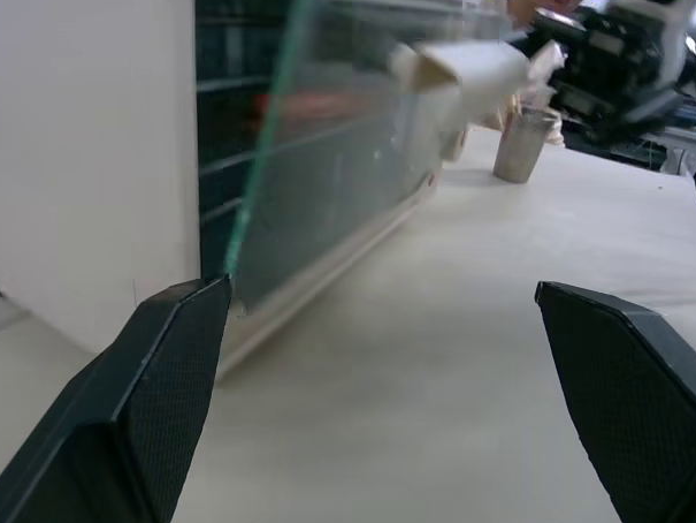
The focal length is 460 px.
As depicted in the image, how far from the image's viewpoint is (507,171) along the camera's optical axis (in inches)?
22.79

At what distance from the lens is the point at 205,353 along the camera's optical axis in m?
0.083

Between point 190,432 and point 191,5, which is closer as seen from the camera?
point 190,432

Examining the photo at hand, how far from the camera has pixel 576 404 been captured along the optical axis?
8.4 centimetres

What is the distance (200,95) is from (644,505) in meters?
0.143

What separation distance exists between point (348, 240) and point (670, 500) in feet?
0.795

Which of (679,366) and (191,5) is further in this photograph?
(191,5)

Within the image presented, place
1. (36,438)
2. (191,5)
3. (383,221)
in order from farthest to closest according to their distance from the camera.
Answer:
(383,221) > (191,5) > (36,438)

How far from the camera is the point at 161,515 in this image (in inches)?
2.62

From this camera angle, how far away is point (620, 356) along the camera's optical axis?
0.072m

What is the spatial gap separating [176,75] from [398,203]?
0.240 m

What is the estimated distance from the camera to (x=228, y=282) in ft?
0.341

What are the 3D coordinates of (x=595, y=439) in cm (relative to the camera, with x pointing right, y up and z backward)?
(4.3, -3.1, -7.8)

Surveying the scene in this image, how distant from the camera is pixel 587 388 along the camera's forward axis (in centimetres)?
8.1

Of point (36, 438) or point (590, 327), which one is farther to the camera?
point (590, 327)

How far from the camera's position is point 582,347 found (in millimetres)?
84

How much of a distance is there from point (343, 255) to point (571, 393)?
0.222 metres

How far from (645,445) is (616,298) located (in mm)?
27

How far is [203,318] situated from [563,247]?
437 millimetres

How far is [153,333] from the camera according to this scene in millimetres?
68

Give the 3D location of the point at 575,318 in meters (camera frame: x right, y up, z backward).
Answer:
(0.044, -0.011, -0.087)

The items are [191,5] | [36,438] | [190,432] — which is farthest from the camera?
[191,5]

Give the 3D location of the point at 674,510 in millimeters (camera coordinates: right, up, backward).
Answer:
(44, -34, -61)
